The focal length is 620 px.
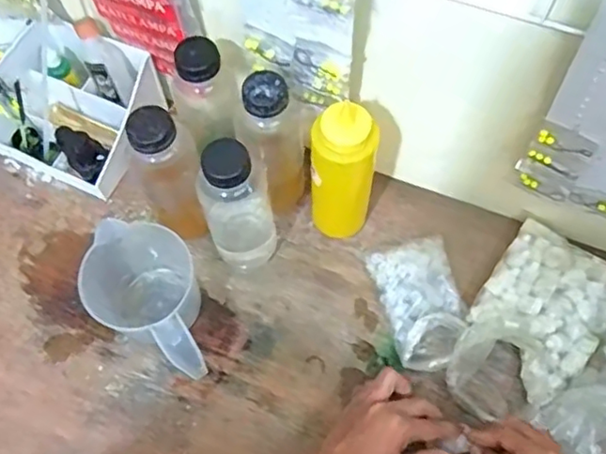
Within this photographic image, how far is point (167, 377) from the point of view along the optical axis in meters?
0.620

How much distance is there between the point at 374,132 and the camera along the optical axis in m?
0.526

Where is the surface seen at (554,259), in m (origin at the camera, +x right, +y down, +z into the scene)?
(0.249, 0.032, 0.614)

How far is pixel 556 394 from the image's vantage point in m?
0.575

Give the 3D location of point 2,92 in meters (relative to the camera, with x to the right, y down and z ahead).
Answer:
(-0.319, -0.143, 0.658)

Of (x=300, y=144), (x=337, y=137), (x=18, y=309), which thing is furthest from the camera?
(x=18, y=309)

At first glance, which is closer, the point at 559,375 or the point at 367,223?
the point at 559,375

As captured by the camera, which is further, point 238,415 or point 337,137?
point 238,415

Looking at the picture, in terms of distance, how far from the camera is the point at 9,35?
0.689 meters

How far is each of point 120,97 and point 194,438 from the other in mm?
364

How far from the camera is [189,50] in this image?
54.0 cm

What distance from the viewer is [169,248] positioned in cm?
65.3

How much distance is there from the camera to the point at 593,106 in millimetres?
461

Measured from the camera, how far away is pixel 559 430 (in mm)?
555

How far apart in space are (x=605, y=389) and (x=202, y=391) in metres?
0.380

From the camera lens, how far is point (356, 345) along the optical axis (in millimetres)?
633

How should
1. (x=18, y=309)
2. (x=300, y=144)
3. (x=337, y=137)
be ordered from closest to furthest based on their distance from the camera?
1. (x=337, y=137)
2. (x=300, y=144)
3. (x=18, y=309)

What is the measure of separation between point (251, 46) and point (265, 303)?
0.261 metres

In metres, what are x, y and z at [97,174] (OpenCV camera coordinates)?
(-0.221, -0.056, 0.666)

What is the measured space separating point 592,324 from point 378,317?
0.672 feet

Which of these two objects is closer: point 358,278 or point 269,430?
point 269,430

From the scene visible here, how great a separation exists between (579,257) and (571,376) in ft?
0.380

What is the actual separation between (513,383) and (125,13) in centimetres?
51.6
